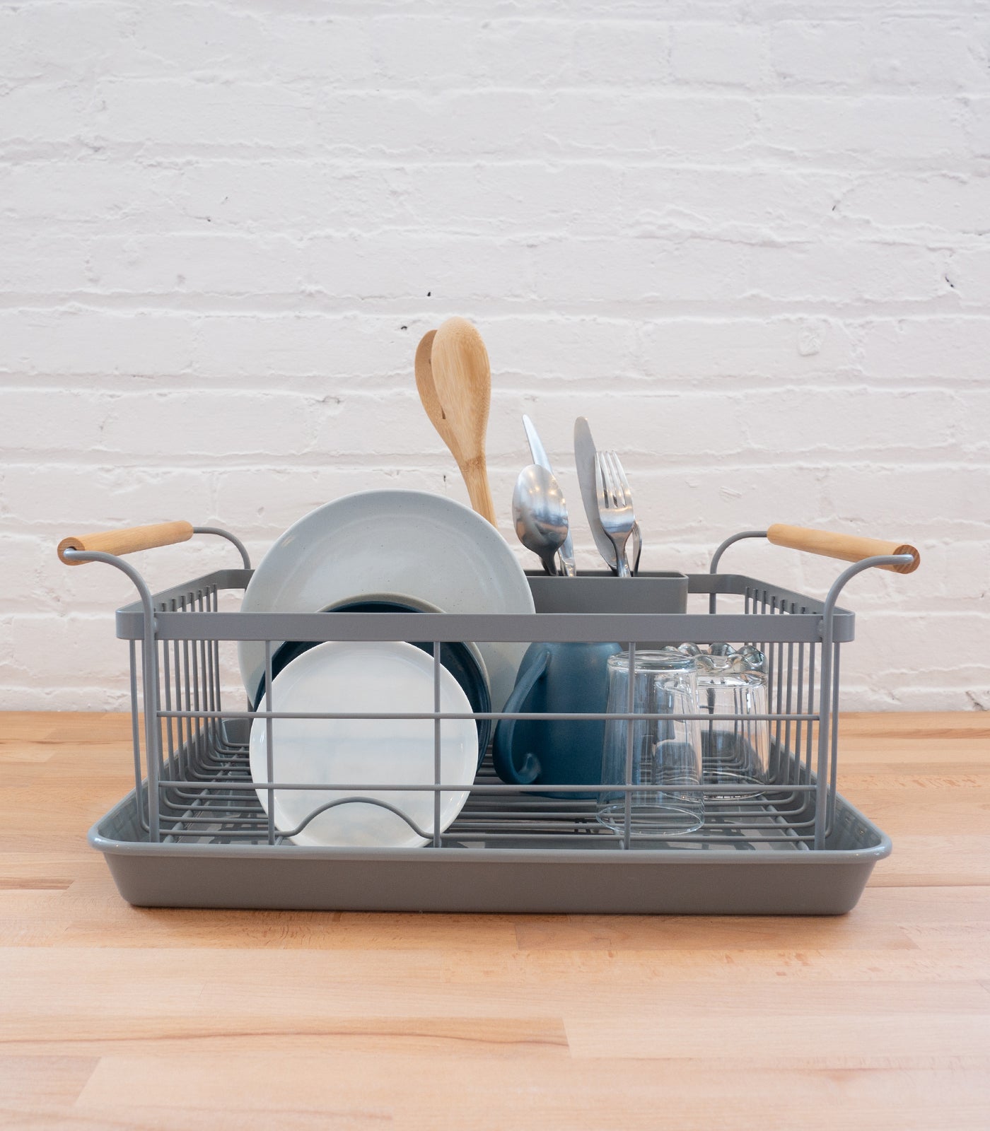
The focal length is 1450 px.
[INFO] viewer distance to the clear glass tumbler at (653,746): 35 inches
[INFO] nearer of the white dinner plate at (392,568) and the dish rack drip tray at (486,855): The dish rack drip tray
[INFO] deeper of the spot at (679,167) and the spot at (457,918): The spot at (679,167)
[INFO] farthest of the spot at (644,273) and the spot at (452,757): The spot at (644,273)
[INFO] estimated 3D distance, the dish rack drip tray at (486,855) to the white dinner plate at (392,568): 8 inches
